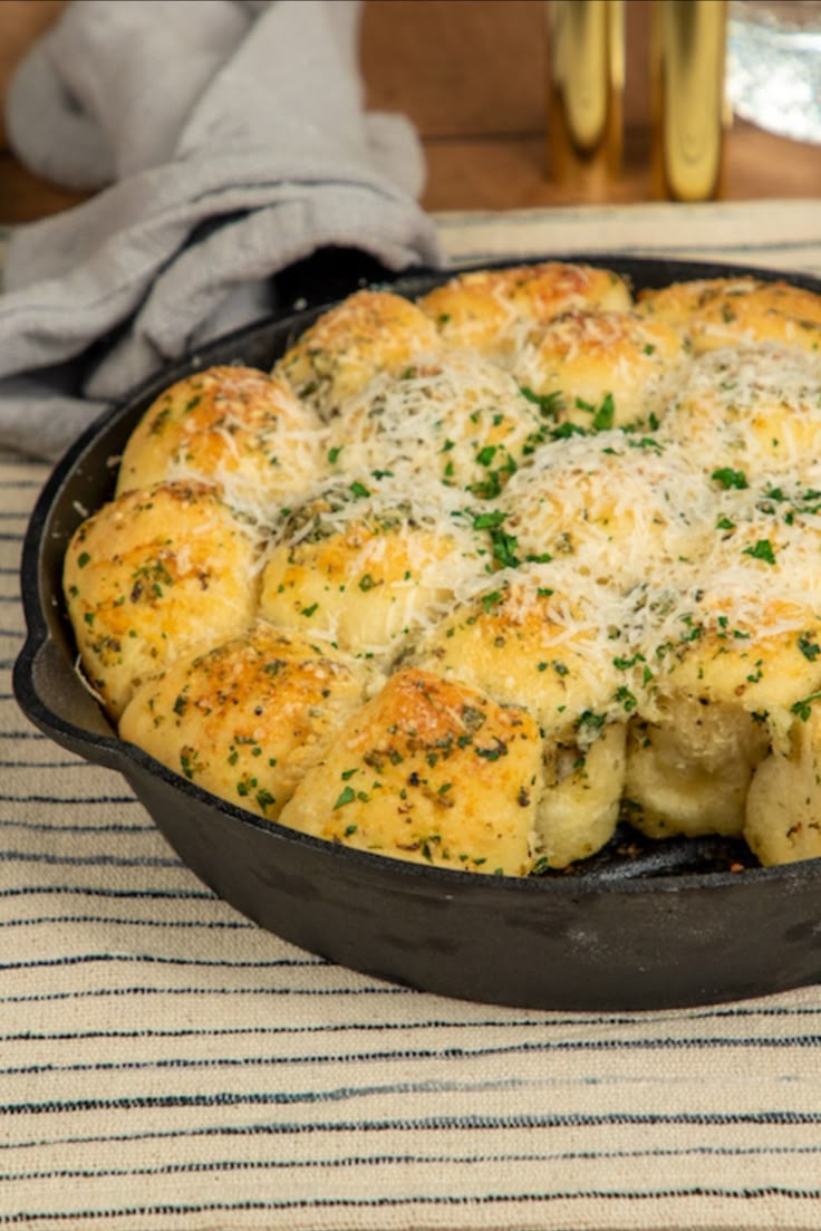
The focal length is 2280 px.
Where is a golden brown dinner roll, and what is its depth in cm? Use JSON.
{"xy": [428, 779], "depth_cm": 55.5}
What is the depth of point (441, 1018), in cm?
59.0
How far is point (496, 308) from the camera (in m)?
0.720
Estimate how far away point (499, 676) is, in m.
0.588
